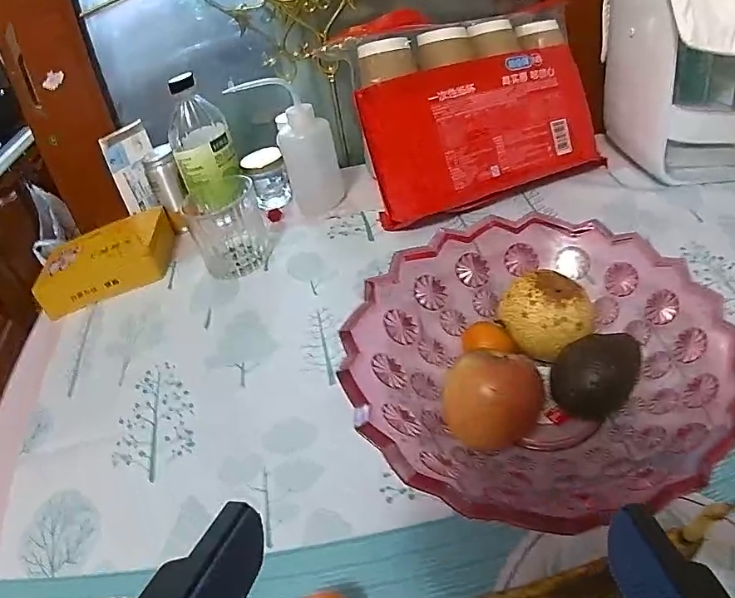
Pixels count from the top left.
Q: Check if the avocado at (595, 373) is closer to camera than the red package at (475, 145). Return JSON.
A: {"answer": true}
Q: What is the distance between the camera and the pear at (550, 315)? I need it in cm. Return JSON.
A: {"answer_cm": 34.1}
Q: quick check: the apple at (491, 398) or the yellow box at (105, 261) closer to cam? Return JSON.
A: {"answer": "apple"}
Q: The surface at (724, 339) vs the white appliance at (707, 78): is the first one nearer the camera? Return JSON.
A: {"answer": true}
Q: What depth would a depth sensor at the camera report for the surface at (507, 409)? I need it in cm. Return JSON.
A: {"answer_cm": 29.6}
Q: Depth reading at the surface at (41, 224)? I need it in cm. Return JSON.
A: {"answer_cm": 160.1}
